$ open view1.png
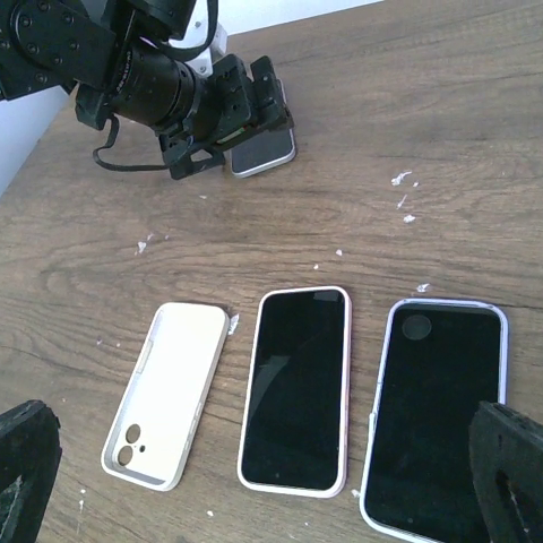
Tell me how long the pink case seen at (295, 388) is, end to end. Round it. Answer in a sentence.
The maximum extent of the pink case seen at (295, 388) is roughly 15 cm.

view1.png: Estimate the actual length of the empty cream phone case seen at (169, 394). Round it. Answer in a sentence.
The estimate for the length of the empty cream phone case seen at (169, 394) is 15 cm.

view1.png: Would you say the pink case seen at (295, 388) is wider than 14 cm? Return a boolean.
False

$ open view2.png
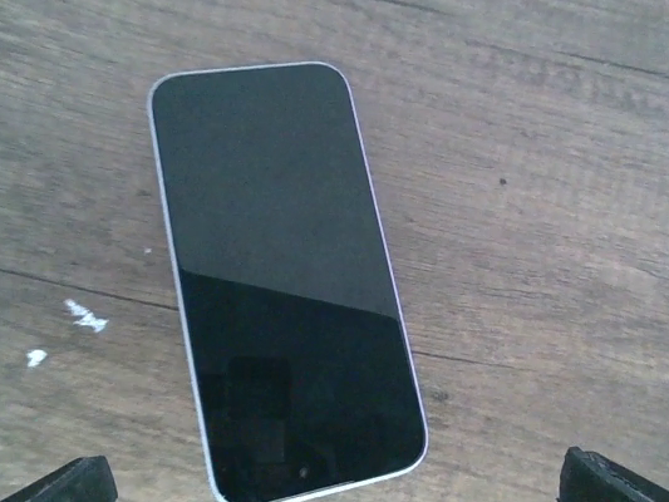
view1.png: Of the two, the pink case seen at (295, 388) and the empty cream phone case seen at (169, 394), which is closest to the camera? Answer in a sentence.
Comparing how far the pink case seen at (295, 388) and the empty cream phone case seen at (169, 394) are from the camera, the nearer is the pink case.

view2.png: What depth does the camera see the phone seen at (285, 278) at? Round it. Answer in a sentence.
The estimated depth of the phone seen at (285, 278) from the camera is 16 cm.

